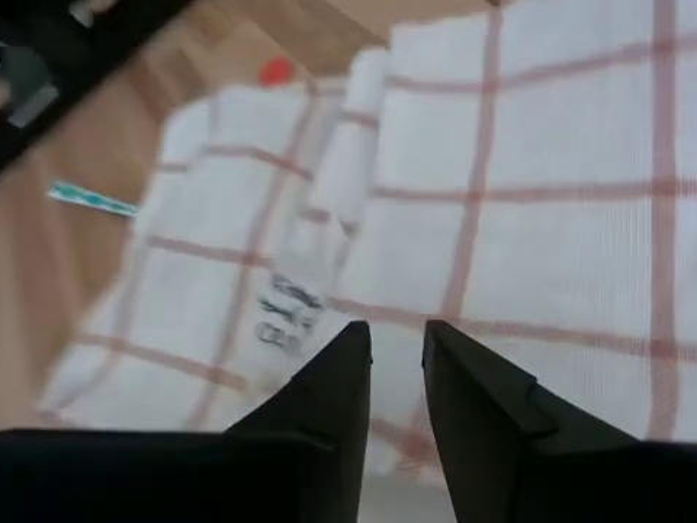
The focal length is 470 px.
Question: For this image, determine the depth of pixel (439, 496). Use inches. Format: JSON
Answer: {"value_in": 6.9}

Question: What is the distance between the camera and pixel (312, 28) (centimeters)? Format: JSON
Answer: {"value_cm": 32.2}

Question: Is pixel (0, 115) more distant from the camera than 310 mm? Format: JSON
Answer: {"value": true}

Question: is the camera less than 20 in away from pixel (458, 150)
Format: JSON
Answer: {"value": true}

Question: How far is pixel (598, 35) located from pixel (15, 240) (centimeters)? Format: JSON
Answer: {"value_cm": 41.5}

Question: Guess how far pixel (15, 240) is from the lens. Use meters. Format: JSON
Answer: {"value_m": 0.368}

